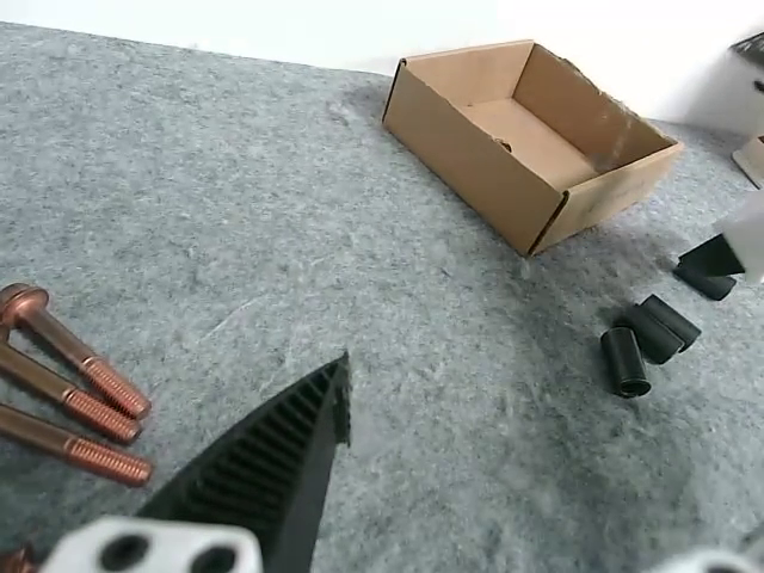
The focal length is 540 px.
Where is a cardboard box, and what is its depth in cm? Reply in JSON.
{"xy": [472, 136], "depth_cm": 34.3}
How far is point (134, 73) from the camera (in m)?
0.364
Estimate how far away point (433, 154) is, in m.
0.373
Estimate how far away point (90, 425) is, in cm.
20.1
